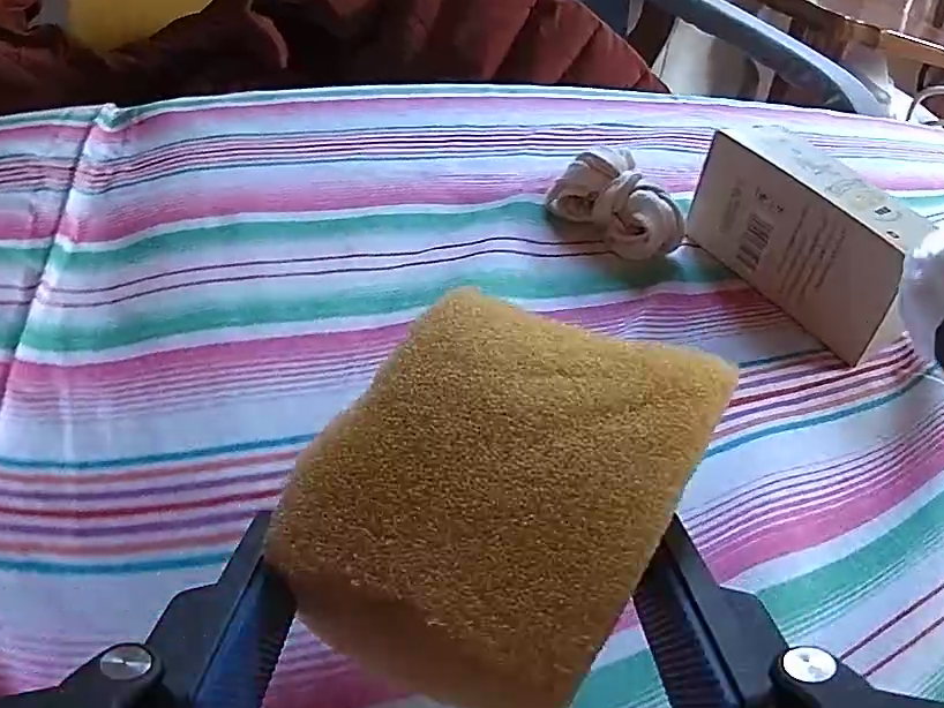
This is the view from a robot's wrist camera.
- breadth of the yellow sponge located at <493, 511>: 5 centimeters
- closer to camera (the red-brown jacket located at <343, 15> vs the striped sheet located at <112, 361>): The striped sheet
